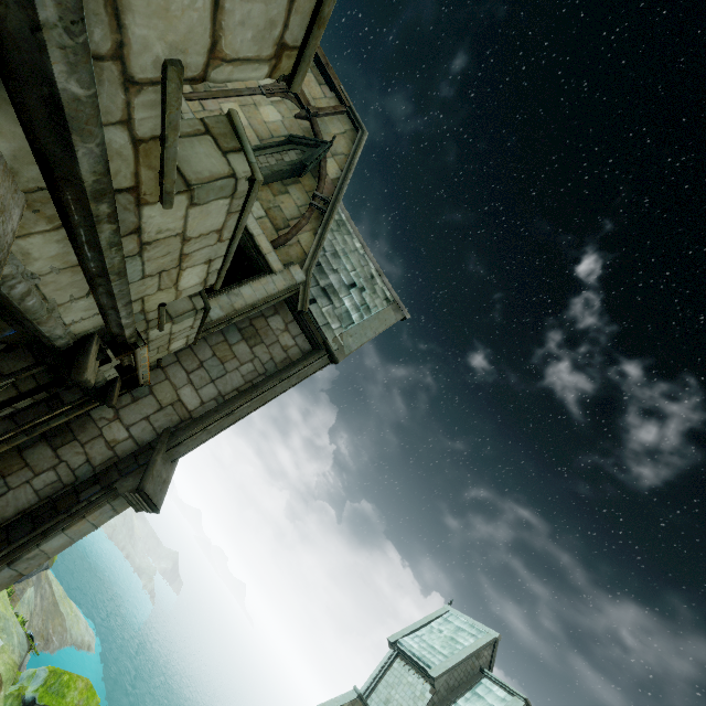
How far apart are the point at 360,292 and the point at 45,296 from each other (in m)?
10.6

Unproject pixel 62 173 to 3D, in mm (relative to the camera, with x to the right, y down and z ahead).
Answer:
(-1545, -953, 1876)

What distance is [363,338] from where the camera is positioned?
12.1 metres

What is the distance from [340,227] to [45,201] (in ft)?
40.9

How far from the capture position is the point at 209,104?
34.0ft

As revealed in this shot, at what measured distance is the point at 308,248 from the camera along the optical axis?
10875mm

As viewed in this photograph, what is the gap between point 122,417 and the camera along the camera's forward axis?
7.89m

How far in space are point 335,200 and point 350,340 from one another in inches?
182

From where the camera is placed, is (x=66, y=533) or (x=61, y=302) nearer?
(x=61, y=302)

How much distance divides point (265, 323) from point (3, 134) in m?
8.39

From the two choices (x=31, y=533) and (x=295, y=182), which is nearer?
(x=31, y=533)

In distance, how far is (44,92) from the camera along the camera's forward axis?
57.1 inches

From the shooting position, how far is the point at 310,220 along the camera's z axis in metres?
11.1

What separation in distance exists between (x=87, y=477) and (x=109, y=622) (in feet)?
310

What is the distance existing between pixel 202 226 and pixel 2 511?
7429 millimetres

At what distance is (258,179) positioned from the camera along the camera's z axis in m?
3.06

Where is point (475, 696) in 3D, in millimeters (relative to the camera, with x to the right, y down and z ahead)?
(7900, 22070, 22672)

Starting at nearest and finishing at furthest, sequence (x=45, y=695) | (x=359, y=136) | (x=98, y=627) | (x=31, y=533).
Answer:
(x=31, y=533), (x=359, y=136), (x=45, y=695), (x=98, y=627)

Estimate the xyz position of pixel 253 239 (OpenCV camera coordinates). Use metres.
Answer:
(-2.76, -3.13, 9.76)

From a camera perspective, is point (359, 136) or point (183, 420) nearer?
point (183, 420)

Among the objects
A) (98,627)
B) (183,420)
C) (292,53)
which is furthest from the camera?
(98,627)

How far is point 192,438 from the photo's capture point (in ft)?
27.3

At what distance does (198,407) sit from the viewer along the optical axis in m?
8.66
